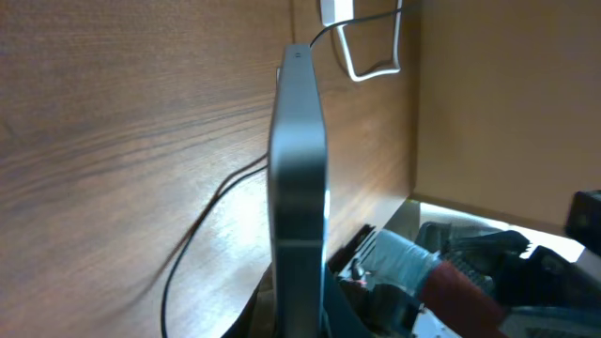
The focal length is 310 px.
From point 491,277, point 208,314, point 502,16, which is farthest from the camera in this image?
point 502,16

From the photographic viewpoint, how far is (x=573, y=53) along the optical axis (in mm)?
636

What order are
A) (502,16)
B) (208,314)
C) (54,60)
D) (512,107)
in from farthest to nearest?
(512,107)
(502,16)
(208,314)
(54,60)

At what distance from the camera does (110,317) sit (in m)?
0.28

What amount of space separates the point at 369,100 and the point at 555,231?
617mm

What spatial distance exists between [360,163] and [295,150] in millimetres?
598

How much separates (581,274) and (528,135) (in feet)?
2.07

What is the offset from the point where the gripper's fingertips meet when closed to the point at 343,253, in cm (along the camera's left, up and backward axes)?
(-8.8, -13.9, -53.4)

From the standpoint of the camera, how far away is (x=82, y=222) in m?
0.25

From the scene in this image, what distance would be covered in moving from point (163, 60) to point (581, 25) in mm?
798

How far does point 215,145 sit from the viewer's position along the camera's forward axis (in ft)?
1.12

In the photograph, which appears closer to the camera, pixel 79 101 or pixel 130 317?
pixel 79 101

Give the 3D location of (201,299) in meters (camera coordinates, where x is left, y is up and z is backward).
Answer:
(0.116, -0.151, -0.354)

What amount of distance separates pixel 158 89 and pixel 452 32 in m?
0.76

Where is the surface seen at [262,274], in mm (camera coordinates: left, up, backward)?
(55, -150, -435)

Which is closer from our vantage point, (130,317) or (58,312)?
(58,312)

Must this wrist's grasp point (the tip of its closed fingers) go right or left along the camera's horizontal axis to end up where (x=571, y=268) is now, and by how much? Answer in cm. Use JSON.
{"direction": "right", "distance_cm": 21.5}

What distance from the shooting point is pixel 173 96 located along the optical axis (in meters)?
0.29

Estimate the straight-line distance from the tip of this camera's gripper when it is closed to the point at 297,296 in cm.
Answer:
4.4

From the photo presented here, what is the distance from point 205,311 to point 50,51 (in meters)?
0.30

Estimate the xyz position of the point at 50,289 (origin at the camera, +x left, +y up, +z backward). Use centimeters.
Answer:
(19.6, -9.4, -23.6)

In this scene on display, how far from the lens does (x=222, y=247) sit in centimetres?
36.9

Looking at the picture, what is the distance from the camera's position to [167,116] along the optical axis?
291 mm

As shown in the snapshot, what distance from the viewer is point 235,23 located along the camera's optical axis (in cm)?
33.8

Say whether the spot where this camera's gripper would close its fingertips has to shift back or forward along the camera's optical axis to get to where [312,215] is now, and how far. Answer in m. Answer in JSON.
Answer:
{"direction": "back", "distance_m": 0.051}

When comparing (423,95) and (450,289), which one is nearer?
(450,289)

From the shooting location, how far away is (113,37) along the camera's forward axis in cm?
24.6
